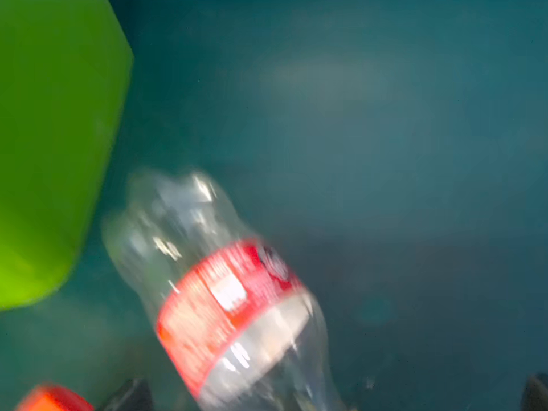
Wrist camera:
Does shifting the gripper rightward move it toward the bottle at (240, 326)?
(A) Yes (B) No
B
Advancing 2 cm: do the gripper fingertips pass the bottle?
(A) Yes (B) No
B
